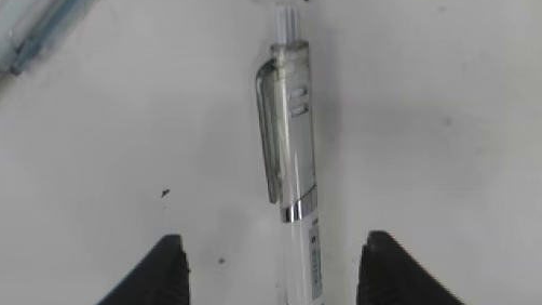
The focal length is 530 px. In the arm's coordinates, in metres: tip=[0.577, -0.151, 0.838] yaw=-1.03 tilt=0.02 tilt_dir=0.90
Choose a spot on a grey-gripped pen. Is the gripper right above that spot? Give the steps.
Grey-gripped pen: at (298, 255)
Where the gripper would land: (269, 173)
Gap right in the picture ≈ 0.009 m
Gap up in the picture ≈ -0.028 m
Picture right, in the arm's axes = (cos(yaw), sin(yaw)) = (cos(-1.03), sin(-1.03)) = (0.515, -0.857)
Picture up, in the arm's axes = (-sin(yaw), cos(yaw)) = (0.857, 0.515)
Move = gap right · picture right + gap up · picture up = 0.009 · (0.515, -0.857) + (-0.028) · (0.857, 0.515) = (-0.019, -0.022) m
Goal = tip + move = (0.577, -0.151) + (-0.019, -0.022) = (0.558, -0.173) m
Distance to move = √((-0.019)² + (-0.022)²) = 0.029 m
Lined up (within 0.02 m)? 0.029 ≥ 0.02, so no
